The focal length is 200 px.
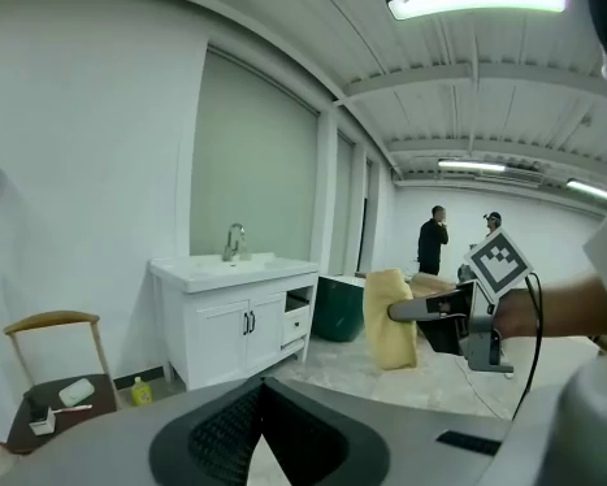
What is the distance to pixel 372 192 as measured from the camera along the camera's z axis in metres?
4.141

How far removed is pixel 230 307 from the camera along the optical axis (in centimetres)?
82.3

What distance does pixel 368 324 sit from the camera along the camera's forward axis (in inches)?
11.25

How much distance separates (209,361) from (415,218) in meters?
5.551

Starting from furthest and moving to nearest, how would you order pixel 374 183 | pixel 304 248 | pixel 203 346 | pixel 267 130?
pixel 374 183 > pixel 304 248 > pixel 267 130 > pixel 203 346

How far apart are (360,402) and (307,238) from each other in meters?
2.336

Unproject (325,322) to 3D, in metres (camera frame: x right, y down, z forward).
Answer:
(0.236, 0.769, 1.832)

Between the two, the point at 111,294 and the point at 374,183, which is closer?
the point at 111,294

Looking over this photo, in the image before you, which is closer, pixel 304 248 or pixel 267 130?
pixel 267 130

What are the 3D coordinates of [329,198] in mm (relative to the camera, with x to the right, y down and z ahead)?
(328, -560, 2518)

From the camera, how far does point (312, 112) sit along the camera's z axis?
2431 mm

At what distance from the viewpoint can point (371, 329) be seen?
0.921 feet

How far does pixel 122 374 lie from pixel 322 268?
231.3cm

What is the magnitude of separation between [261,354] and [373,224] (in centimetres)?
365.0

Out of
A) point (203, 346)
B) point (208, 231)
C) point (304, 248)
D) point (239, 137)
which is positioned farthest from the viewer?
point (304, 248)

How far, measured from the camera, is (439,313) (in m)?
0.229

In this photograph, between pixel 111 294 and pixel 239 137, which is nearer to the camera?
pixel 111 294

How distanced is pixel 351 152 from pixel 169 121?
3.043 meters

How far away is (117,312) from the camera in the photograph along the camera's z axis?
2.384 feet

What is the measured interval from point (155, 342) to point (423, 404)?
189.0cm

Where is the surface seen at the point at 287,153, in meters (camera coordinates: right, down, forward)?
(-0.139, -0.946, 2.054)

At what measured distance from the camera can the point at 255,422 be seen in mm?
75

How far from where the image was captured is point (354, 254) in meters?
3.379
